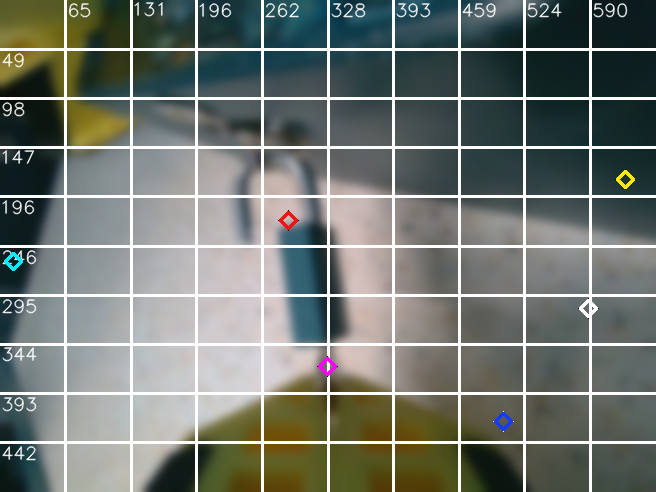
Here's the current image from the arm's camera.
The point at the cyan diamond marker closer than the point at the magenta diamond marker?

No

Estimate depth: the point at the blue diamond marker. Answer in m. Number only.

0.089

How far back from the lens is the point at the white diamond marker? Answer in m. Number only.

0.082

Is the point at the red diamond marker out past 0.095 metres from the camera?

Yes

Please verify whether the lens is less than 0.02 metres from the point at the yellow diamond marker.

No

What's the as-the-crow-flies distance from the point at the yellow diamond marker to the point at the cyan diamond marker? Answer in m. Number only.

0.771

